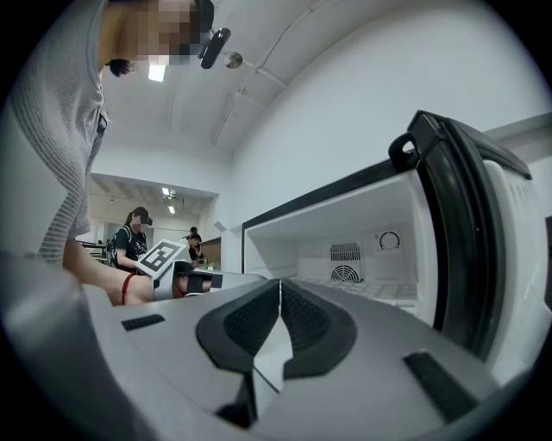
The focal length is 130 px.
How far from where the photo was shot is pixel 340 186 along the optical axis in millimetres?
152

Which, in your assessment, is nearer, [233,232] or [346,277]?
[346,277]

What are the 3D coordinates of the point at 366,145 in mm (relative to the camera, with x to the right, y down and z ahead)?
(449, -374, 550)

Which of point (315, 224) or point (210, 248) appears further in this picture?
point (210, 248)

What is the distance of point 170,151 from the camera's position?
165.2 centimetres

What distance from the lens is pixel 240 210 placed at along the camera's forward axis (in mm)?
1681

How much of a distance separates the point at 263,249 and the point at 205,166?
225.6 cm

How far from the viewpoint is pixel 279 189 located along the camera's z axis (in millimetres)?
1082

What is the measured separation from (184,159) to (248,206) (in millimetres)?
1508

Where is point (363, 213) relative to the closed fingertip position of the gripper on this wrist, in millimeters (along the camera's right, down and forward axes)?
(138, -60, 75)

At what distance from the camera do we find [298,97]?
1.002m

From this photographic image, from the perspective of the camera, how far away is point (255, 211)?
1.367m

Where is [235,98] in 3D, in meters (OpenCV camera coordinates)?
(-0.576, -1.586, 1.332)

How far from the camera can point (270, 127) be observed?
134.6cm

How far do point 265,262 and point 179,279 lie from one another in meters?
0.265

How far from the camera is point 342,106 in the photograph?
0.647m

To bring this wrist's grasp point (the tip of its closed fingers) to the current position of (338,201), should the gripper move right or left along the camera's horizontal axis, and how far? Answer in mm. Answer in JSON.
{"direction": "right", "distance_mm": 82}

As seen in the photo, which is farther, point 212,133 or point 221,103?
point 212,133

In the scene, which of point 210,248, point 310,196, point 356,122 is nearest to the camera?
point 310,196

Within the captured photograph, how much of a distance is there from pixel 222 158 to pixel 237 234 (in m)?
1.451

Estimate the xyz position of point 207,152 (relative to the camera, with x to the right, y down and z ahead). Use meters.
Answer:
(-1.305, -1.177, 2.060)

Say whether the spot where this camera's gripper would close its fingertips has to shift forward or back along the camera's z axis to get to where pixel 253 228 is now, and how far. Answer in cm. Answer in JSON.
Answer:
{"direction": "forward", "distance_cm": 22.7}

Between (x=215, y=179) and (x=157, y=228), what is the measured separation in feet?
12.584

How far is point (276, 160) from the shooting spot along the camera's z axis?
3.841ft

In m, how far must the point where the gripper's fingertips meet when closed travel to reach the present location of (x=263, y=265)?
0.278

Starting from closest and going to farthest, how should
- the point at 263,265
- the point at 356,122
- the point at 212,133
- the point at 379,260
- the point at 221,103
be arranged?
the point at 379,260 < the point at 263,265 < the point at 356,122 < the point at 221,103 < the point at 212,133

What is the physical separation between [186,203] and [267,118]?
3.917 meters
